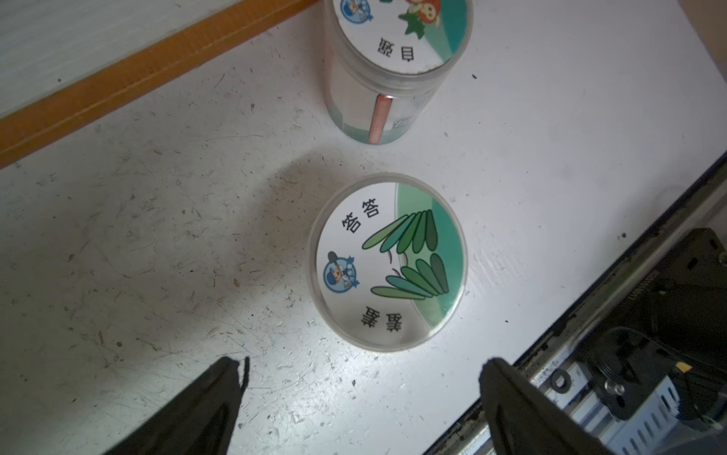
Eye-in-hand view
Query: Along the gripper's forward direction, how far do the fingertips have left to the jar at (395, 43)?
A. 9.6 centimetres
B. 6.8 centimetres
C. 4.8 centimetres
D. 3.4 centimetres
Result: A
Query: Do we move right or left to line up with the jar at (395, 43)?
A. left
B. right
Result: B
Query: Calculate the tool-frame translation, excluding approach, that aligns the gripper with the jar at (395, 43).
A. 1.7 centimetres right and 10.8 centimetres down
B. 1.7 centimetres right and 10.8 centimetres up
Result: B
